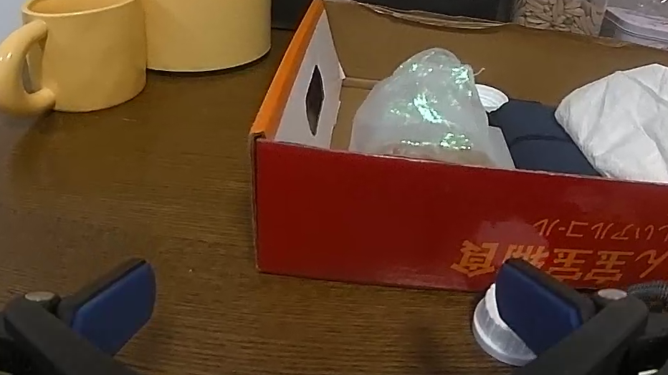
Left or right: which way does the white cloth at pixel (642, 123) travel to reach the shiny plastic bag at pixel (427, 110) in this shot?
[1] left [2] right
1
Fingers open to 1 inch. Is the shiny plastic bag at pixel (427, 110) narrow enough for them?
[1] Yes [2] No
2
